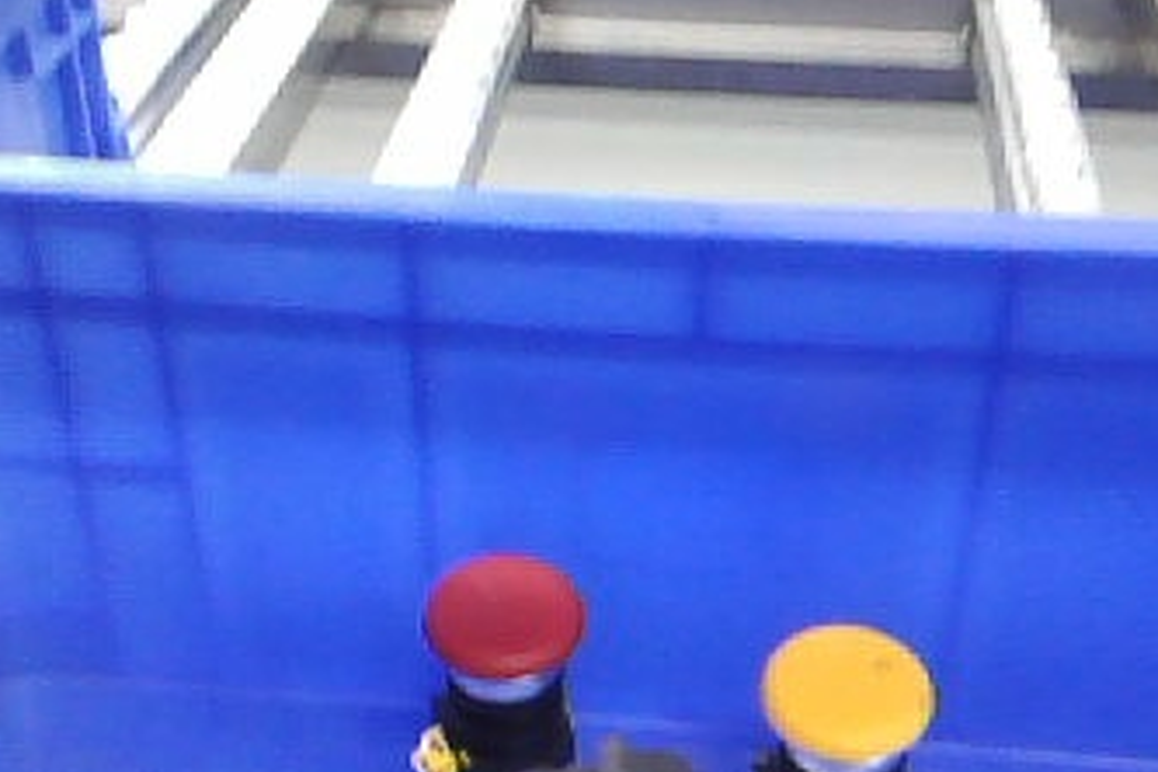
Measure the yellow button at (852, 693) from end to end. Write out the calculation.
Real size: about 3.7 cm
Endpoints: (763, 693), (933, 693)
Size in pixels = 933 - 763 = 170 px
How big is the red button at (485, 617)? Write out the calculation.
Real size: about 3.8 cm
Endpoints: (425, 617), (585, 617)
Size in pixels = 585 - 425 = 160 px
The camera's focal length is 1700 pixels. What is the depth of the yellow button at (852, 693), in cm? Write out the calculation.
Depth = focal length * real size / size in pixels = 1700 * 3.7 / 170 = 37.0 cm
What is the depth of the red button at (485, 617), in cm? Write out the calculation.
Depth = focal length * real size / size in pixels = 1700 * 3.8 / 160 = 40.4 cm
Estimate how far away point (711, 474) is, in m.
0.420
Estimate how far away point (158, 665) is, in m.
0.477
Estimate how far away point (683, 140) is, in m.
0.977
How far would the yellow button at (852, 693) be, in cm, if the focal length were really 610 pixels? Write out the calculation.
Depth = focal length * real size / size in pixels = 610 * 3.7 / 170 = 13.3 cm
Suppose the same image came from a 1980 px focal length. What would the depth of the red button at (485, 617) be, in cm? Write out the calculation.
Depth = focal length * real size / size in pixels = 1980 * 3.8 / 160 = 47.0 cm
